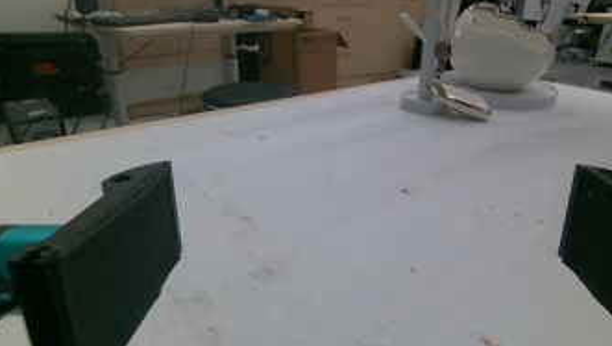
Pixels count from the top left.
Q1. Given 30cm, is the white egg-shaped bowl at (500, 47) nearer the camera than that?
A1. Nope

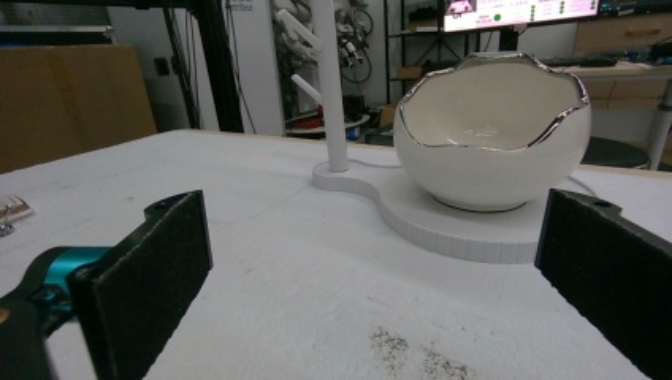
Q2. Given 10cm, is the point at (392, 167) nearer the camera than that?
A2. Nope

